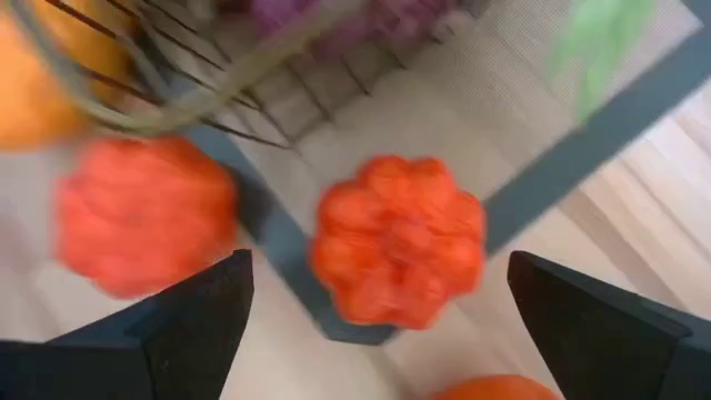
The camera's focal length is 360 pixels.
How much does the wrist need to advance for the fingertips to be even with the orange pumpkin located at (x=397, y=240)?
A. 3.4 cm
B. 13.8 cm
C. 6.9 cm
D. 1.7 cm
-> A
